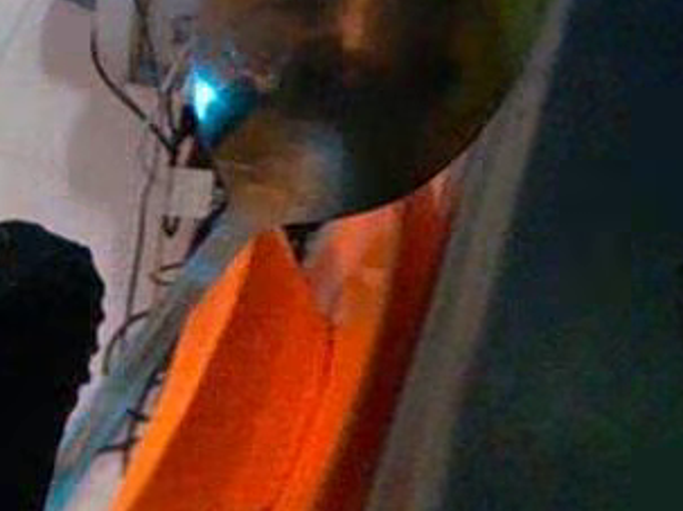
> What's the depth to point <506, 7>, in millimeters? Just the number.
121
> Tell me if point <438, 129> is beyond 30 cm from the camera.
no
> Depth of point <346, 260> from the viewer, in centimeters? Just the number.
44.0
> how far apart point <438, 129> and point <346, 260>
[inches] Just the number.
12.4
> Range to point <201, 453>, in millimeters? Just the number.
347
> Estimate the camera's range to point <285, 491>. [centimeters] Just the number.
38.8
